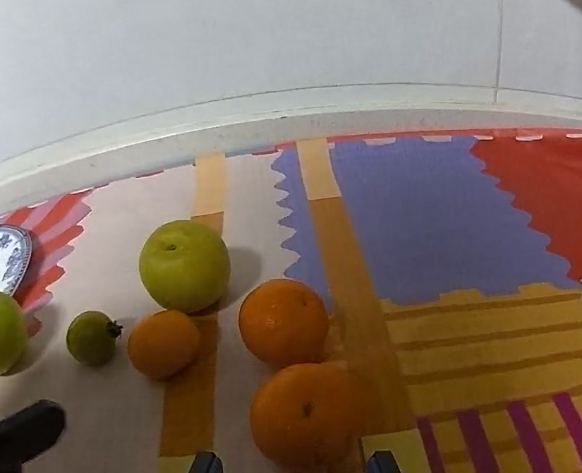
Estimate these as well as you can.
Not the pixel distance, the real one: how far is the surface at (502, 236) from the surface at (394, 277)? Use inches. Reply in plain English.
The surface at (502, 236) and the surface at (394, 277) are 3.6 inches apart.
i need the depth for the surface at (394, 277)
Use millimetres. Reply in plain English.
From the viewpoint of this photo, the surface at (394, 277) is 244 millimetres away.
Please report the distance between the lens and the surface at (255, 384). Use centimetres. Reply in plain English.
The surface at (255, 384) lies at roughly 19.1 centimetres from the camera.
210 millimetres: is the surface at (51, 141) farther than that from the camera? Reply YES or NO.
YES.
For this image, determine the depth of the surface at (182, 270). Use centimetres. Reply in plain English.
The camera sees the surface at (182, 270) at a depth of 21.0 centimetres.
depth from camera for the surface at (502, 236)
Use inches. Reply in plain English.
The distance from the camera to the surface at (502, 236) is 10.6 inches.
